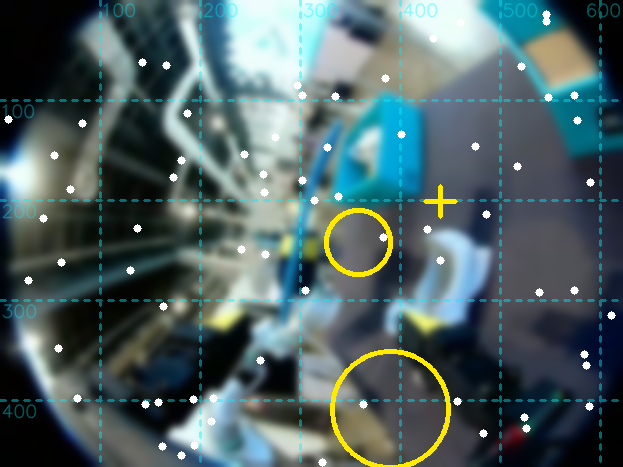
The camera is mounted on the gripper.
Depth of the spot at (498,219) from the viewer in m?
0.26
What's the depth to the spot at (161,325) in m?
4.76
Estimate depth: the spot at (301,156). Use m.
6.79
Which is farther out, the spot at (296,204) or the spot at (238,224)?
spot at (238,224)
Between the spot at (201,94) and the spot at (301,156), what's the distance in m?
4.24
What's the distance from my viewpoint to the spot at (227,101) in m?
5.73
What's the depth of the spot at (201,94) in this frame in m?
4.45
